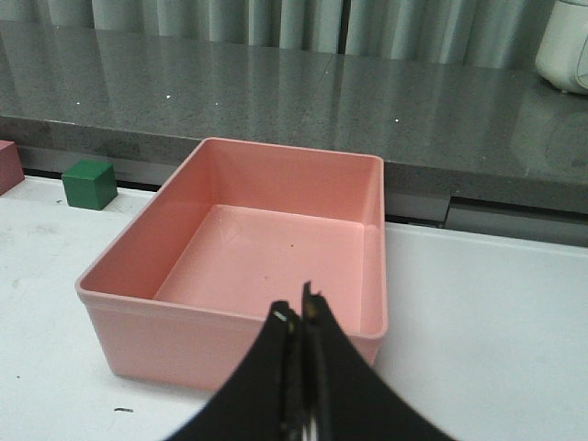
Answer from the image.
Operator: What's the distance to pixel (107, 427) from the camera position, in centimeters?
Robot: 36.1 centimeters.
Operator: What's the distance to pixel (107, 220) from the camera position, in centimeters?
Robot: 60.6 centimeters.
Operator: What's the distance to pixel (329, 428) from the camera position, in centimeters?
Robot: 6.4 centimeters.
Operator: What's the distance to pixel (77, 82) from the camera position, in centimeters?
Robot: 80.5 centimeters.
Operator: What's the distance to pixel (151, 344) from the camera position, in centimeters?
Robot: 36.4 centimeters.
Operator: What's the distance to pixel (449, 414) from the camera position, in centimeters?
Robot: 38.6 centimeters.
